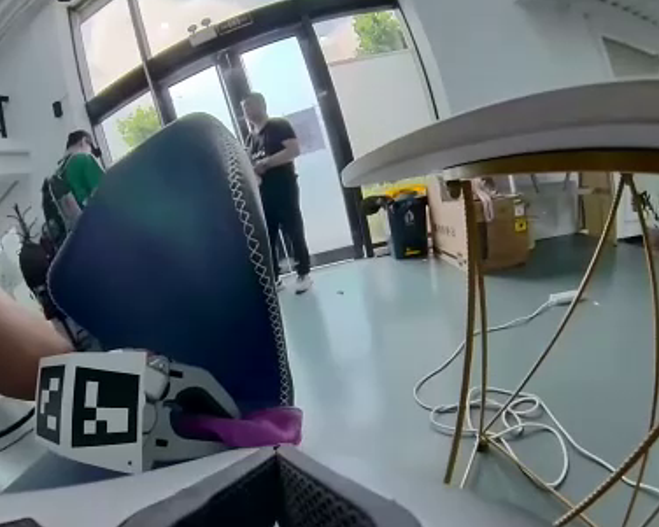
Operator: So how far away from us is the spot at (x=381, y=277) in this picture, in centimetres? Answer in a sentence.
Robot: Measured from the camera, the spot at (x=381, y=277) is 208.6 cm away.
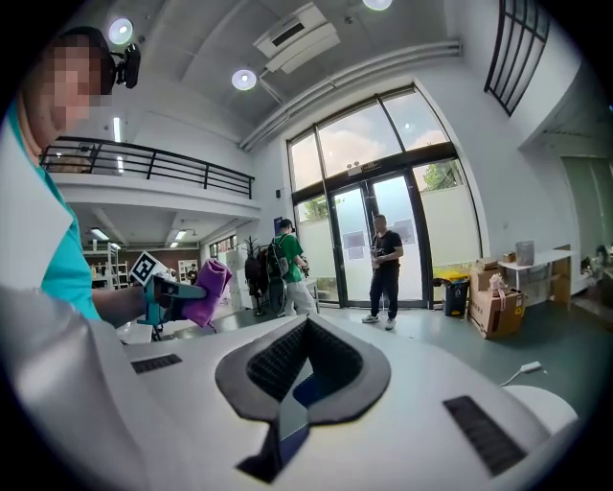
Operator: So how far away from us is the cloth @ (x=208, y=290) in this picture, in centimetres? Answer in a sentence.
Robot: Measured from the camera, the cloth @ (x=208, y=290) is 28.6 cm away.
